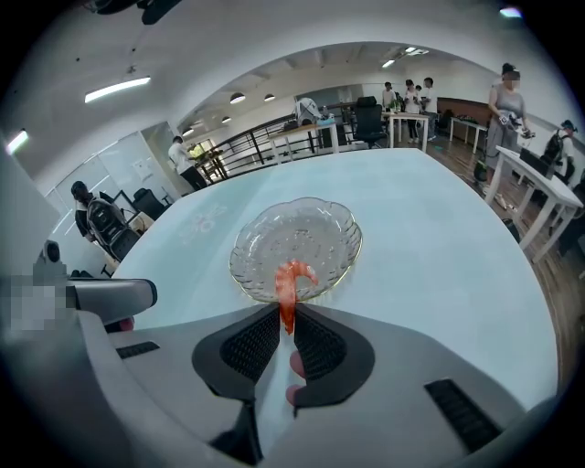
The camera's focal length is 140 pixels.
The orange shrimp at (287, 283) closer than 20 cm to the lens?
yes
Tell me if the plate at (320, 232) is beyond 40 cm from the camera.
no
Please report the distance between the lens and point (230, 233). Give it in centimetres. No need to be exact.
25 cm
